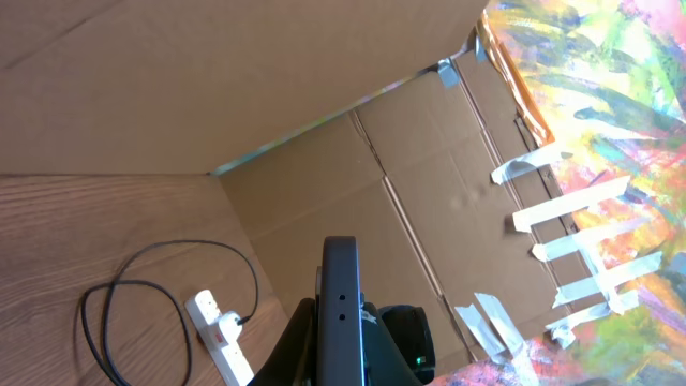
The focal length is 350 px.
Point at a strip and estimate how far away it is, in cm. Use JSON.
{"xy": [577, 199], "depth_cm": 94.2}
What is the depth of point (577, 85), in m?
0.932
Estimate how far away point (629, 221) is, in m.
0.933
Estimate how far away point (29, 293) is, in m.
0.386
